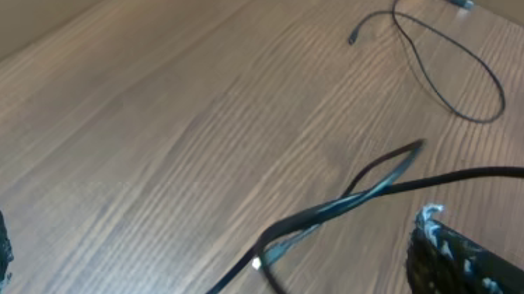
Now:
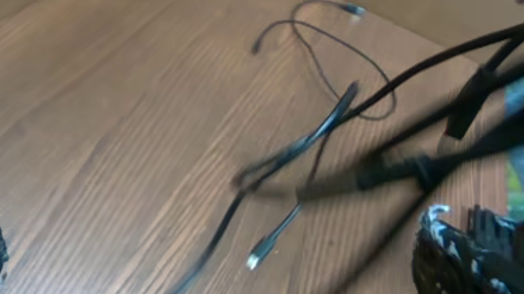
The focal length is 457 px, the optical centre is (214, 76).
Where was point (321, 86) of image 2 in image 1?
[421, 82]
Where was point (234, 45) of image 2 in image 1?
[330, 34]
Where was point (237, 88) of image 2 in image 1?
[331, 79]
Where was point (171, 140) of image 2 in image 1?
[262, 126]
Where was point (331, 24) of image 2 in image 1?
[435, 17]
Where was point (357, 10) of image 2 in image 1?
[466, 3]
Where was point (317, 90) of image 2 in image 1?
[416, 86]
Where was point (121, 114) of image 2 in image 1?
[213, 95]
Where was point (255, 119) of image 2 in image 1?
[348, 112]
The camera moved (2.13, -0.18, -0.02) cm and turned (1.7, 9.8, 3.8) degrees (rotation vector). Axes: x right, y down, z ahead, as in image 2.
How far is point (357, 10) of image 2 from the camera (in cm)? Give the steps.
Match in image 1: (466, 3)
Lens distortion: small
With the camera's turn undone = (466, 3) rotated by (-1.7, -9.8, -3.8) degrees = (367, 9)
Parallax in x = 367 - 357 = 10 px
Pixels from centre = 367 - 214 = 153 px
Depth = (focal length * move right - pixels from centre * move ahead) / parallax = (457 * 2.13 - 153 * (-0.02)) / 10 = (973.41 - (-3.06)) / 10 = 976.47 / 10 = 97.6 cm
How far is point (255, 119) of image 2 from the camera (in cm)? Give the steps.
Match in image 1: (348, 112)
Lens distortion: small
With the camera's turn undone = (348, 112) rotated by (-1.7, -9.8, -3.8) degrees = (269, 118)
Parallax in x = 269 - 255 = 14 px
Pixels from centre = 269 - 214 = 55 px
Depth = (focal length * move right - pixels from centre * move ahead) / parallax = (457 * 2.13 - 55 * (-0.02)) / 14 = (973.41 - (-1.1)) / 14 = 974.51 / 14 = 69.6 cm
